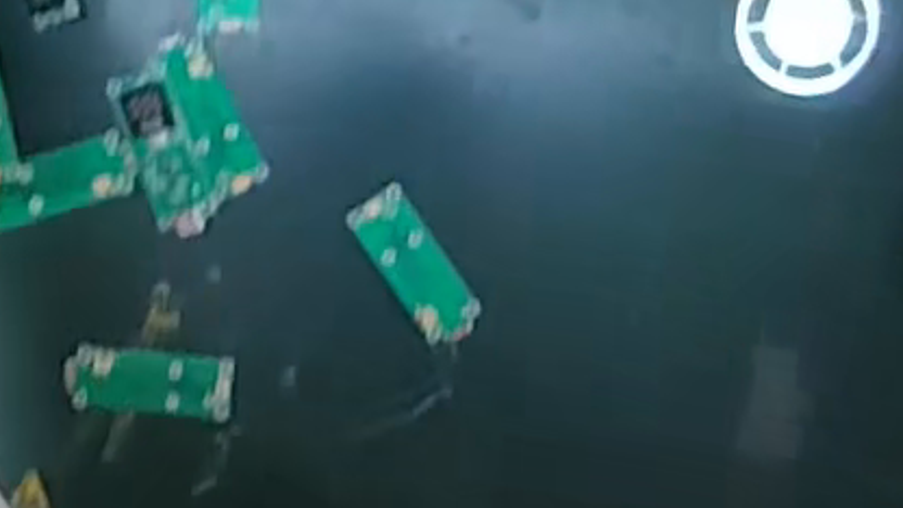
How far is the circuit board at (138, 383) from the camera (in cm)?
40.5
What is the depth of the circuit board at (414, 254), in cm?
40.6
